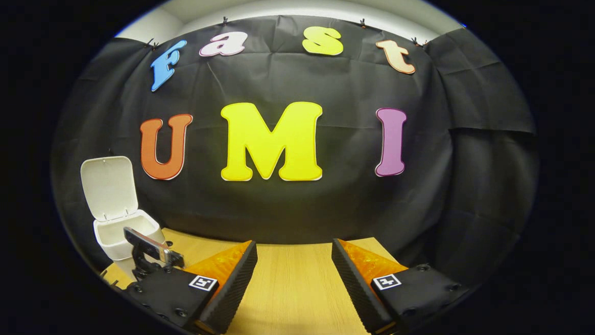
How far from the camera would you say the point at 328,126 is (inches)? Depth: 23.6 inches.
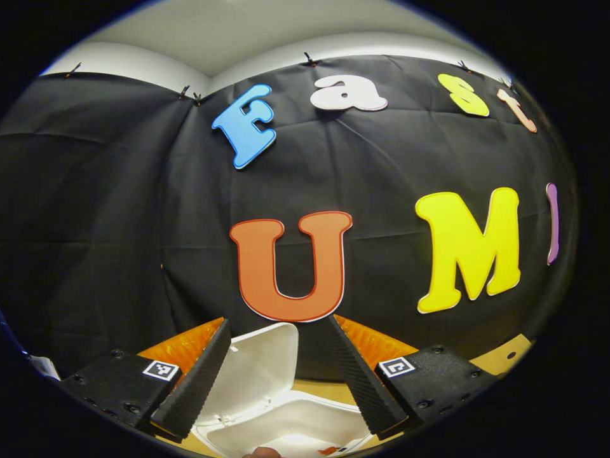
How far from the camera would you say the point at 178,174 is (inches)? Depth: 22.5 inches.
